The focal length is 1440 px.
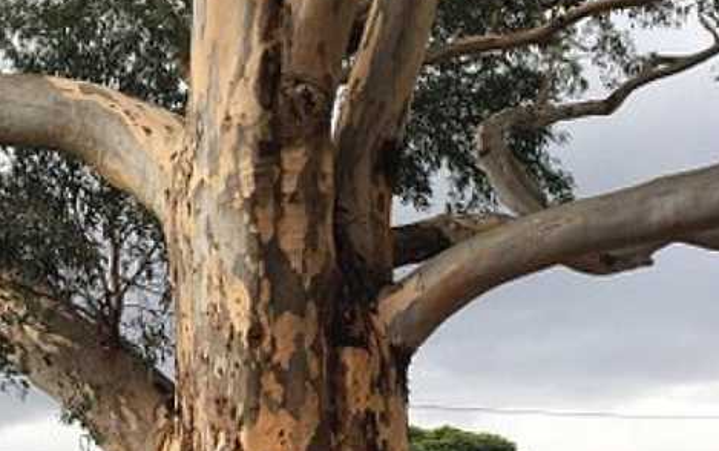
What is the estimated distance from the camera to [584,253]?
30.9 feet

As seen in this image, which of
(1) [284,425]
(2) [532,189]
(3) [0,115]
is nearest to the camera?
(1) [284,425]

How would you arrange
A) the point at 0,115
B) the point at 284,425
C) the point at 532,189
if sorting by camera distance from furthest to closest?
the point at 532,189 → the point at 0,115 → the point at 284,425

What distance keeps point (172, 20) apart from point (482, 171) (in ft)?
11.5

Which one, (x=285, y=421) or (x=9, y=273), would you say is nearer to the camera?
(x=285, y=421)

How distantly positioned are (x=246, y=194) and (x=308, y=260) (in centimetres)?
56

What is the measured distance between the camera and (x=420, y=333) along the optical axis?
9317 millimetres

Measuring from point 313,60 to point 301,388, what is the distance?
210cm

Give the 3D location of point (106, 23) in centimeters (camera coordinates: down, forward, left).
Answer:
(-176, 1251, 220)

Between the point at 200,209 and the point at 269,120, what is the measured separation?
2.37 feet

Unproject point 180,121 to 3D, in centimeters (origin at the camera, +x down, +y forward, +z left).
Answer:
(-76, 1055, 131)

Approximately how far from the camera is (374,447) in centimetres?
881

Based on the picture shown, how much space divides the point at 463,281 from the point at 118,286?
3.65 meters

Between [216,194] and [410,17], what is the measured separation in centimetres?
188

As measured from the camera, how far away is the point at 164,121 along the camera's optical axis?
1055 cm

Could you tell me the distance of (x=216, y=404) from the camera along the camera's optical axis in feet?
28.4

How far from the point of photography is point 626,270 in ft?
40.9

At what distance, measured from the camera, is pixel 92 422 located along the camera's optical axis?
1089 cm

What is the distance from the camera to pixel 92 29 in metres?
12.4

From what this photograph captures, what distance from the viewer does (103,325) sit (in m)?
11.4

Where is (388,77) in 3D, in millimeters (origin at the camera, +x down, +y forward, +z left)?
(-995, 9810, -193)

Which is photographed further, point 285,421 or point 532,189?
point 532,189

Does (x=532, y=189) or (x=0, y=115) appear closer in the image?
(x=0, y=115)
